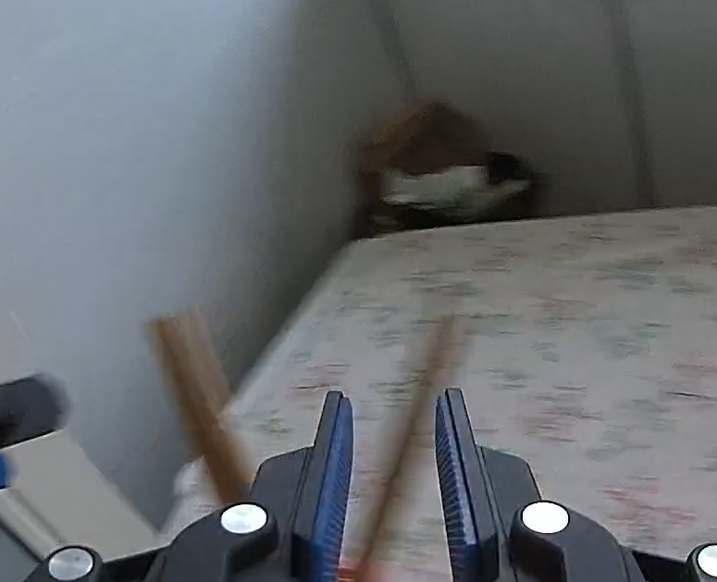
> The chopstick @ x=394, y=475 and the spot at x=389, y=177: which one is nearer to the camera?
chopstick @ x=394, y=475
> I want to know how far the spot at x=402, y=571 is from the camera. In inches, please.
12
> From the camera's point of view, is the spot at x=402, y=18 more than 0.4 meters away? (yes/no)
yes
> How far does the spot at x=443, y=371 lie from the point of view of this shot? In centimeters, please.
45
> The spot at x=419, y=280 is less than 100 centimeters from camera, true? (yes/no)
yes
